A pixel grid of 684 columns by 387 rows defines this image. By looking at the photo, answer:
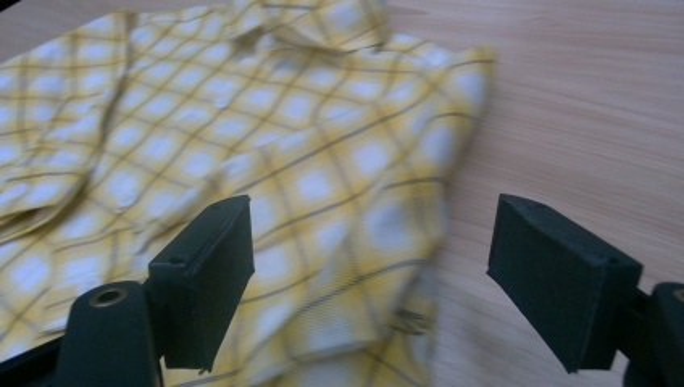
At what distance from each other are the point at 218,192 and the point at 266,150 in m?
0.031

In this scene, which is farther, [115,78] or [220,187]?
[115,78]

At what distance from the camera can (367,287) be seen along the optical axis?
10.5 centimetres

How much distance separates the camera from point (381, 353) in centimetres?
12.0

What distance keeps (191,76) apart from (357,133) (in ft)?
0.489

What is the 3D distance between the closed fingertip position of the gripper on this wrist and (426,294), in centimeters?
4.1

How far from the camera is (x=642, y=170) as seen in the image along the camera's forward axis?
0.486ft

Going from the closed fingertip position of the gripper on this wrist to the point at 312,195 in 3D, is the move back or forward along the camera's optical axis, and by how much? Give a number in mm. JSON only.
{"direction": "forward", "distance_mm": 51}

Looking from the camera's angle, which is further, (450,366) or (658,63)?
(658,63)

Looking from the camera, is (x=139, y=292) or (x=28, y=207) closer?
(x=139, y=292)

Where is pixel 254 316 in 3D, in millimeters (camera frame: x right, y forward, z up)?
(-34, 138, -49)

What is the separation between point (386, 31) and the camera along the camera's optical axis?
0.225m

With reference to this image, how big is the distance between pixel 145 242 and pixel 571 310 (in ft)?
0.556

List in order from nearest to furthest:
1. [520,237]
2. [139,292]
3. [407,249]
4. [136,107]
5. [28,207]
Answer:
[139,292], [520,237], [407,249], [28,207], [136,107]

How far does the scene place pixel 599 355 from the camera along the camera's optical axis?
2.62 inches

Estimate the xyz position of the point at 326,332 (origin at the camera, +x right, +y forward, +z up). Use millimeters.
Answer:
(-4, 102, -41)

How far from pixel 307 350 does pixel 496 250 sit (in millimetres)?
61

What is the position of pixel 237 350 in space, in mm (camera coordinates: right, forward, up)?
(-39, 131, -59)

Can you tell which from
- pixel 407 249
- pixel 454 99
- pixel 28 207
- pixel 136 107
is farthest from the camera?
pixel 136 107

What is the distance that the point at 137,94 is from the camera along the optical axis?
25.2cm

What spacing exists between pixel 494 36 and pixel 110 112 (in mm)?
263

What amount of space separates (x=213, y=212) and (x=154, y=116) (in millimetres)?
180

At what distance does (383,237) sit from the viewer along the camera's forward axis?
115 mm

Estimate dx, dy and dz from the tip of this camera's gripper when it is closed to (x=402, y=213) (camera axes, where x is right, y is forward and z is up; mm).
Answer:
(12, 8, -1)

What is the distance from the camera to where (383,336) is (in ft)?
0.323

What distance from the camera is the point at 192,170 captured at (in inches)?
7.66

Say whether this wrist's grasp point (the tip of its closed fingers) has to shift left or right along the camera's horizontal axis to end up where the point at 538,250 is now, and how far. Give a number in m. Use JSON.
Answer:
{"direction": "right", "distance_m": 0.035}
